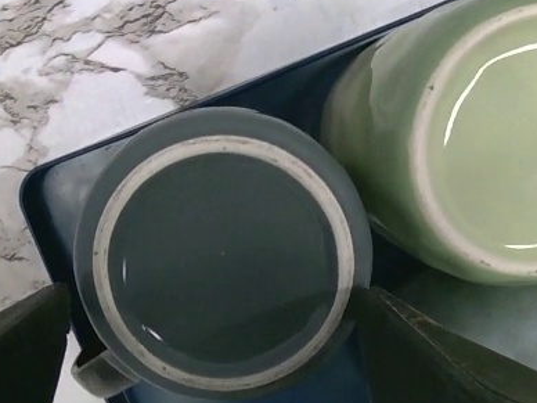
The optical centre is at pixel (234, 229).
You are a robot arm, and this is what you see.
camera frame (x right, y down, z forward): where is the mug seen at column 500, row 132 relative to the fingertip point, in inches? (3.0, -1.7, -0.4)
